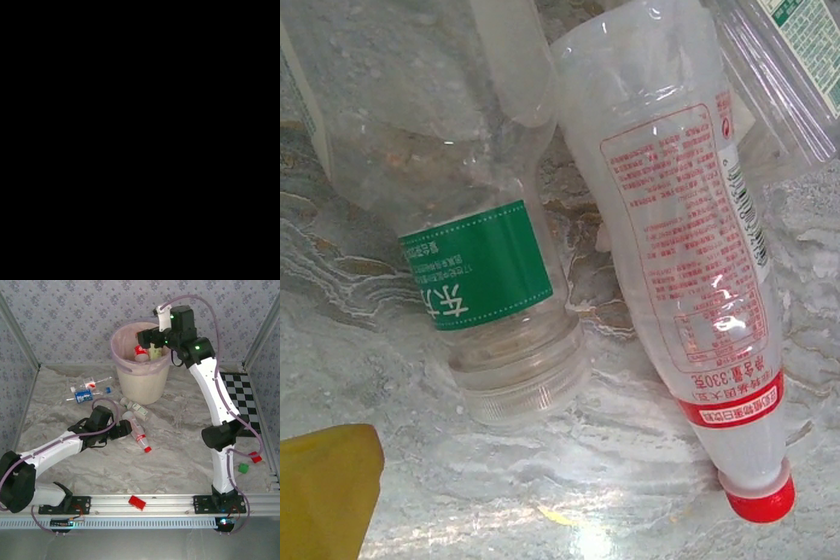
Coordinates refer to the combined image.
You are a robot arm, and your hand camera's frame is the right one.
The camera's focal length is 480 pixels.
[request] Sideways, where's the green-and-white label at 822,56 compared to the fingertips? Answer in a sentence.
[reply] Relative to the jaws, the side-to-side position of the green-and-white label at 822,56 is 74 mm right.
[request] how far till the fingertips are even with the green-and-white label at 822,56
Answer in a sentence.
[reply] The remaining forward travel before the fingers are even with the green-and-white label at 822,56 is 116 mm.
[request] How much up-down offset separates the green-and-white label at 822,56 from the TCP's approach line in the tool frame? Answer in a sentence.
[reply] For the arm to point straight at the green-and-white label at 822,56, its up/down shift in the gripper's own frame is 69 mm up.
